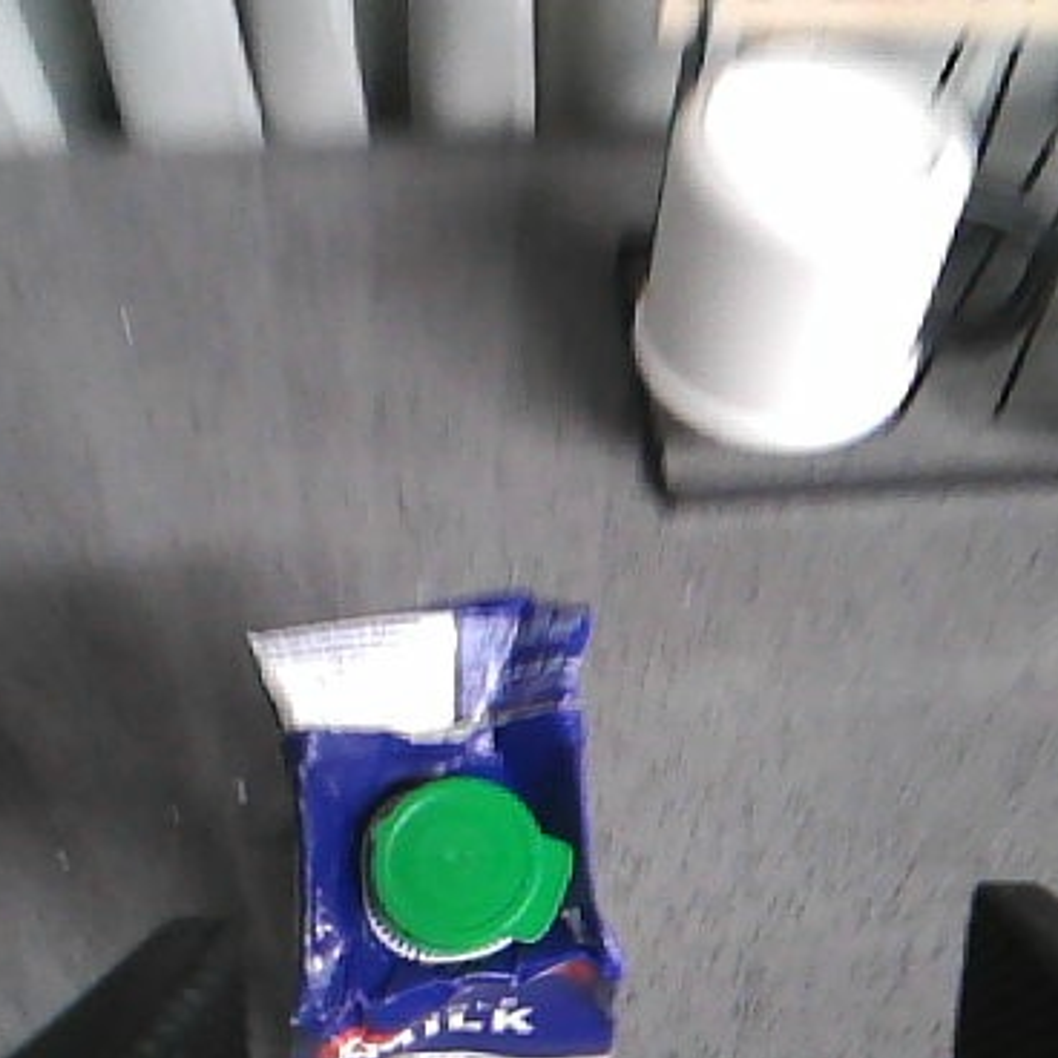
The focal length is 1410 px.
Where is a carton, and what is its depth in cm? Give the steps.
Position in the image: (447, 878)
Edges: (301, 887), (590, 862)
Size in pixels = sqrt((590 - 301)^2 + (887 - 862)^2) = 290 px
Physical size ≈ 5.2 cm
Depth = focal length * physical size / size in pixels = 1410 * 5.2 / 290 = 25.3 cm
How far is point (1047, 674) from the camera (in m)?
0.51
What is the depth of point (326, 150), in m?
0.59
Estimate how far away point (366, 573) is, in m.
0.50
